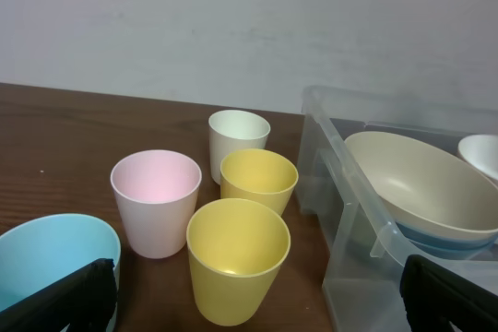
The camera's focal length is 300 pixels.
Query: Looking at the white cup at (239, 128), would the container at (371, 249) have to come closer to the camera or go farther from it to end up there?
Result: farther
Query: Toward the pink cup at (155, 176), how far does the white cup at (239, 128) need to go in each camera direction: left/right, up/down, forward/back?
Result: left 7.8cm, down 5.9cm, back 9.5cm
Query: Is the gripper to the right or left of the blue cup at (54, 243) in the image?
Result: right
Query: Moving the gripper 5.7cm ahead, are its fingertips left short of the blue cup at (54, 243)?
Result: yes
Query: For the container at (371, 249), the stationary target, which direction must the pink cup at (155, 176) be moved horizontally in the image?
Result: right
